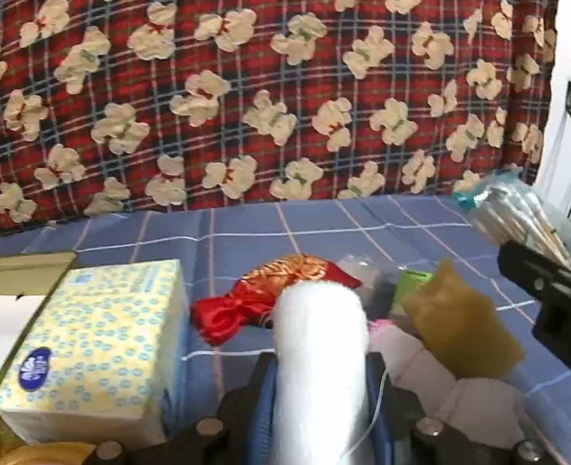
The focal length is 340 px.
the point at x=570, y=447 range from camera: 120 millimeters
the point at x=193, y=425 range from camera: 74 millimeters
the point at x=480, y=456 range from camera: 58 millimeters
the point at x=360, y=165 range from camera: 502 millimeters
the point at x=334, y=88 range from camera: 444 millimeters
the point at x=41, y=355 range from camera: 135 millimeters
